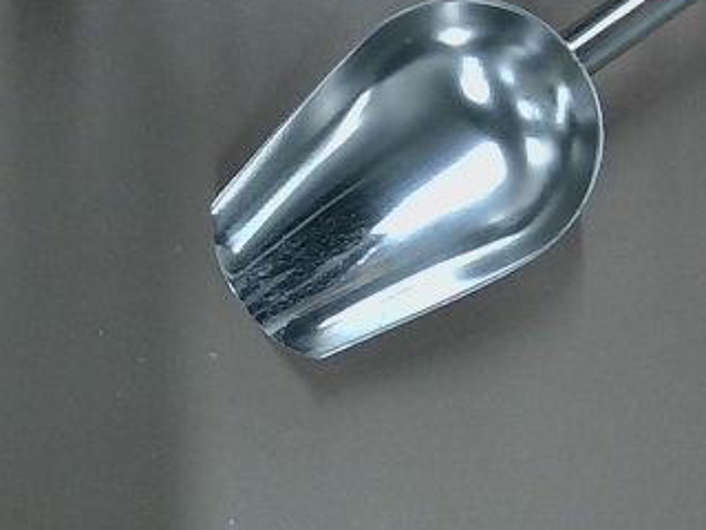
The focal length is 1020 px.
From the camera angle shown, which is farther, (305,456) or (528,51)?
(305,456)

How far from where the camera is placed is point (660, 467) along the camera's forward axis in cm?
38.8

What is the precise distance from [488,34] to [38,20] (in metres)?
0.17

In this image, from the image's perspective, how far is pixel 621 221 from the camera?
1.295ft

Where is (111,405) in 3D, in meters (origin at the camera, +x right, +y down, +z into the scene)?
(-0.092, 0.054, 0.386)

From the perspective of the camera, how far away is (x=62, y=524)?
15.05 inches

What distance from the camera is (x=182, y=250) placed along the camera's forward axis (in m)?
0.39

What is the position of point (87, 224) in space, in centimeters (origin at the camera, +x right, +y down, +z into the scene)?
(-10.3, -1.6, 39.0)

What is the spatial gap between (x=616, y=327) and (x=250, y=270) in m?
0.14

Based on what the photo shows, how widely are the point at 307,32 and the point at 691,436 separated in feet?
0.70

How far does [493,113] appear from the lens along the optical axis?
370 mm

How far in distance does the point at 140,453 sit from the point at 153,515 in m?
0.02

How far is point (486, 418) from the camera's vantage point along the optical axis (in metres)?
0.39

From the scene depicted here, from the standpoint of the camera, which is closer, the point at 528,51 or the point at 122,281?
the point at 528,51

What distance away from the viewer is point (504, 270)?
14.28 inches

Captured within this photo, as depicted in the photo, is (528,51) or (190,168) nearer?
(528,51)

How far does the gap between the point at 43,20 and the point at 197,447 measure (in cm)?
17.6

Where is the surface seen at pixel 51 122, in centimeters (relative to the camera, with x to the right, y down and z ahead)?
(-11.7, -5.5, 39.3)

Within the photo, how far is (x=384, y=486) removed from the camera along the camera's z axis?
1.265 ft

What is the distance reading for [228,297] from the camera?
0.39 meters

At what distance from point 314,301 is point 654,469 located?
0.14m
